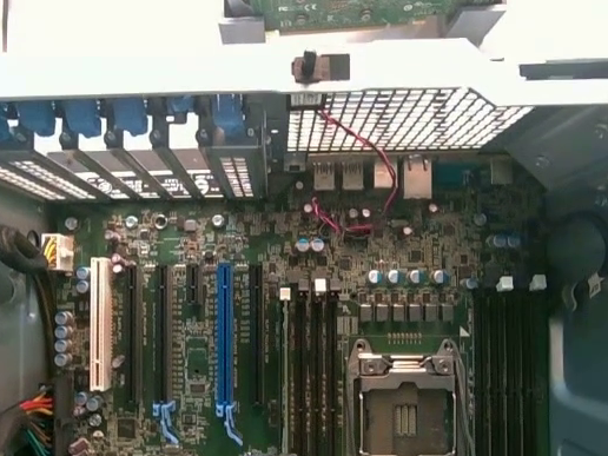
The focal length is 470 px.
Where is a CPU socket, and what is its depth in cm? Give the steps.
Pixel: (408, 418)
Edge pixels: (346, 419), (467, 420)
Size in pixels = √((467 - 346)² + (420 - 419)²) = 121 px
Real size ≈ 7.8 cm
Distance from the camera = focal length · real size / size in pixels = 470 · 7.8 / 121 = 30.3 cm
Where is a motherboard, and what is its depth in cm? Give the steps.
Pixel: (230, 332)
Edge pixels: (57, 363), (546, 360)
Size in pixels = √((546 - 57)² + (363 - 360)²) = 489 px
Real size ≈ 31.8 cm
Distance from the camera = focal length · real size / size in pixels = 470 · 31.8 / 489 = 30.6 cm
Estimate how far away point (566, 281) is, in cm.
27.9
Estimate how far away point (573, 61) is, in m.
0.169
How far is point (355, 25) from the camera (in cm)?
30.3
